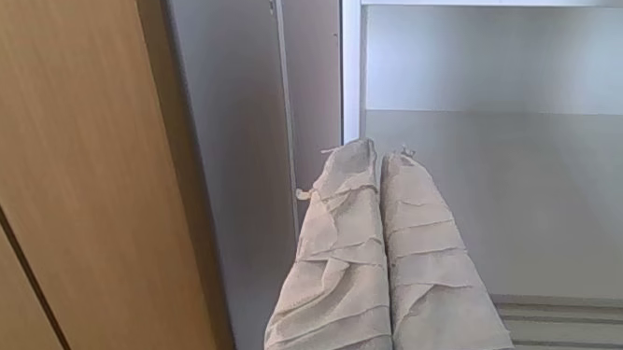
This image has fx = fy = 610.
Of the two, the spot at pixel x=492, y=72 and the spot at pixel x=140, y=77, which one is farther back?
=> The spot at pixel x=492, y=72.
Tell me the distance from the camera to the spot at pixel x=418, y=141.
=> 1111 mm.
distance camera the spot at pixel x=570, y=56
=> 1062 mm.
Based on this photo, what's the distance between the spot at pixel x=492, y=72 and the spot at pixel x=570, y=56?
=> 135 mm.
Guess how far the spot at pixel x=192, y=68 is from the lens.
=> 479 mm.
